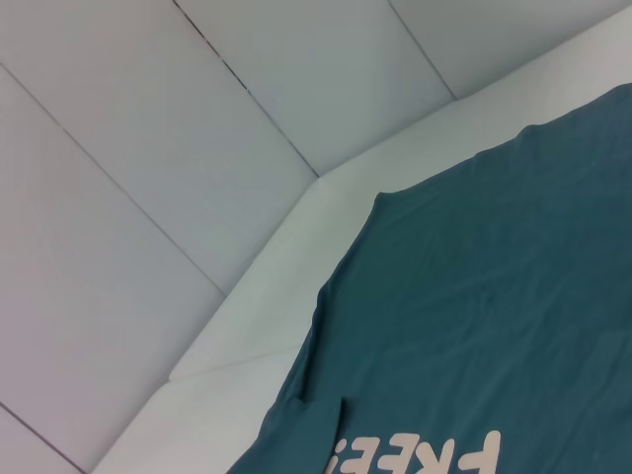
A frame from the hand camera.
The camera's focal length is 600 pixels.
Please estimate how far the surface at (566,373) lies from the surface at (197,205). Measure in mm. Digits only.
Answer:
878
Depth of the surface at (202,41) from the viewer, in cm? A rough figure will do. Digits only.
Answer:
128
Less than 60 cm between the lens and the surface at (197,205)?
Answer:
nope
